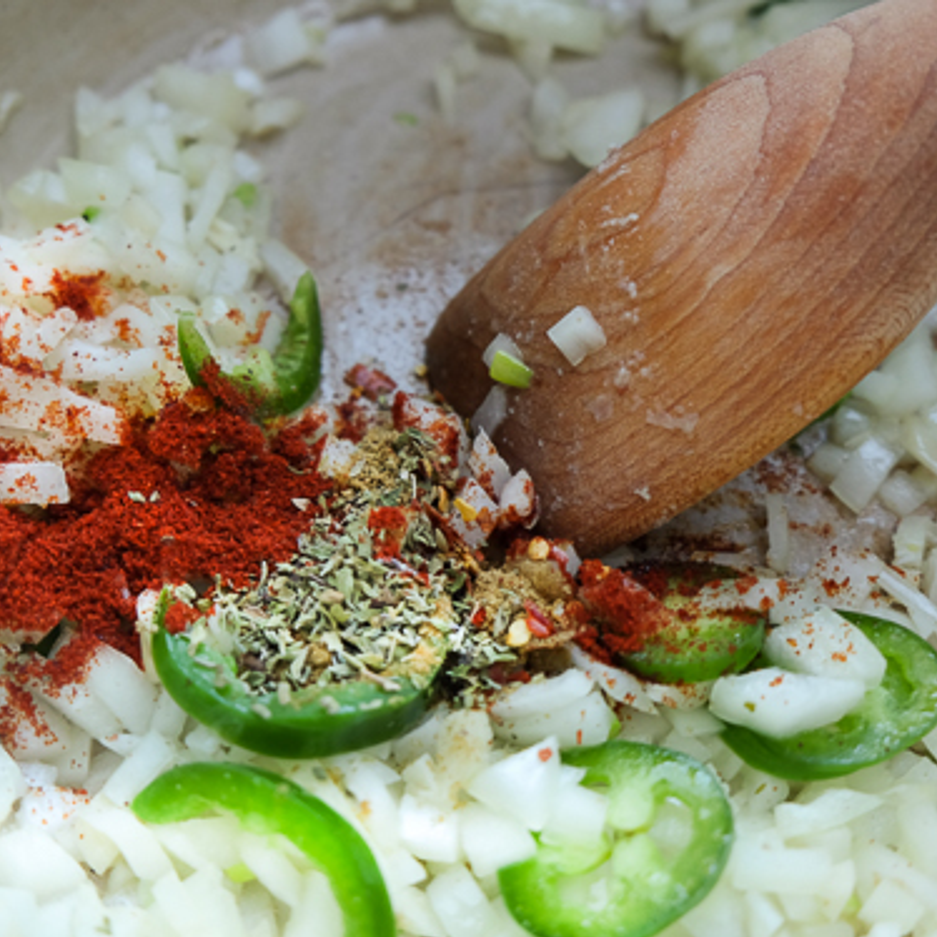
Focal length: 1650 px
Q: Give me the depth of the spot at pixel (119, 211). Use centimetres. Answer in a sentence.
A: The camera is 20.3 cm from the spot at pixel (119, 211).
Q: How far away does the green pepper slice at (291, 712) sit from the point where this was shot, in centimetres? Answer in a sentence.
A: I'd say 16.2 cm.
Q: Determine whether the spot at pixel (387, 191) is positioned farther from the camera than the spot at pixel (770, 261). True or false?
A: true
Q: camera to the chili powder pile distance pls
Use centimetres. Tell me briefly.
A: 17.5 cm, roughly.
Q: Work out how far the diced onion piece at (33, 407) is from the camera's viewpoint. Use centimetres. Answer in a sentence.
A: The camera is 17.9 cm from the diced onion piece at (33, 407).
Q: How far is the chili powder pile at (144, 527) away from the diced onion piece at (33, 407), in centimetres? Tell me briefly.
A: About 1.9 cm apart.
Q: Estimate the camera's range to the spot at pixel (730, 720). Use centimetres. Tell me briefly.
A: 17.2 cm.
